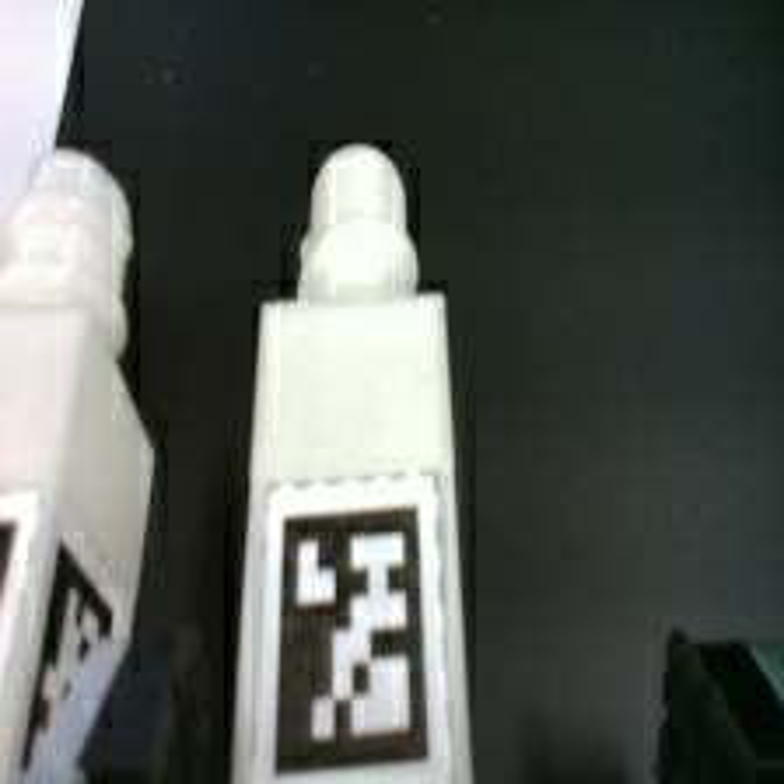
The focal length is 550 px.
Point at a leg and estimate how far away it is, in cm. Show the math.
Location: (351, 491)
Opposite edges: (250, 465), (453, 465)
Span in pixels = 453 - 250 = 203 px
Physical span ≈ 3.0 cm
Depth = focal length · physical span / span in pixels = 550 · 3.0 / 203 = 8.1 cm
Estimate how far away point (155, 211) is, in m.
0.14
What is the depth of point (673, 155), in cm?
14.6
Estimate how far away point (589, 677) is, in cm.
10.4
